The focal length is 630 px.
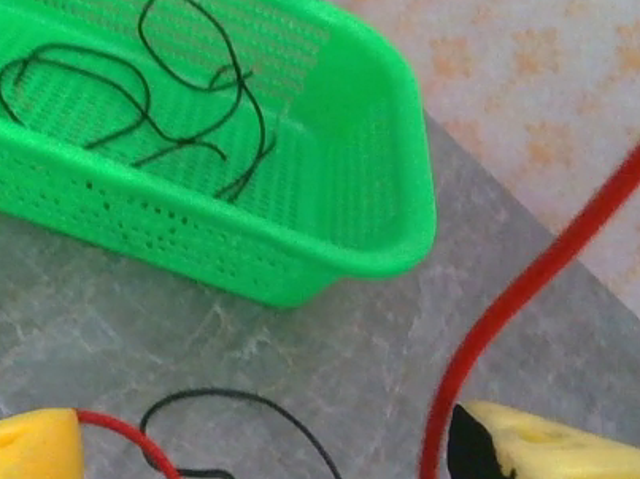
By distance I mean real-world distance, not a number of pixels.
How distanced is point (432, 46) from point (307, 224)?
1.139 feet

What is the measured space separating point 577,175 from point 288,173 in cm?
33.1

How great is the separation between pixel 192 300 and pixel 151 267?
0.033m

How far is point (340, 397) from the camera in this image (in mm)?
382

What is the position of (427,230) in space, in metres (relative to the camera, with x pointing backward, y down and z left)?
(-0.358, -0.005, -0.059)

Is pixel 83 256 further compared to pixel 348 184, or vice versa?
pixel 348 184

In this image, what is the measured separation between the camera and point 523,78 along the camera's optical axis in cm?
65.6

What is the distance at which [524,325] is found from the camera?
1.670 ft

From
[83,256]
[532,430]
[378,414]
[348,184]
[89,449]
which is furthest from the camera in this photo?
[348,184]

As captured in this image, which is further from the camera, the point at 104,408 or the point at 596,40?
the point at 596,40

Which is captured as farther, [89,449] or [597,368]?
[597,368]

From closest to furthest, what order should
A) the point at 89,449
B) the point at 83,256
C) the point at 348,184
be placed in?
the point at 89,449 → the point at 83,256 → the point at 348,184

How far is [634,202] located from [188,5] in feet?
1.501

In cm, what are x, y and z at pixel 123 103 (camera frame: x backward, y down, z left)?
(-44.6, -10.0, 14.6)

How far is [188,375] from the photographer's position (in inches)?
13.47

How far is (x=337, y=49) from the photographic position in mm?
493

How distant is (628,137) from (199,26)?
1.360ft

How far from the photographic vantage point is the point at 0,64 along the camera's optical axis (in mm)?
412

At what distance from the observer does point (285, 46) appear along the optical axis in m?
0.494

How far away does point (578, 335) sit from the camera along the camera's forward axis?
20.96 inches

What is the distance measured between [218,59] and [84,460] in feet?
1.073

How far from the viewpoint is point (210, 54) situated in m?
0.493

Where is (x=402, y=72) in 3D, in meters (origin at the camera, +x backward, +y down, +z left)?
(-0.472, -0.126, -0.061)
